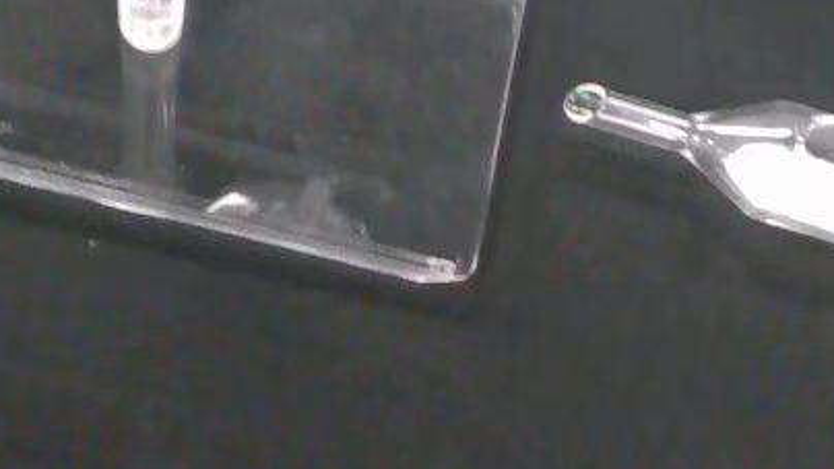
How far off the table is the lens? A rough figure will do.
Around 32 cm
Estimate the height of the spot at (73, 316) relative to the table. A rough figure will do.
Around 0 cm
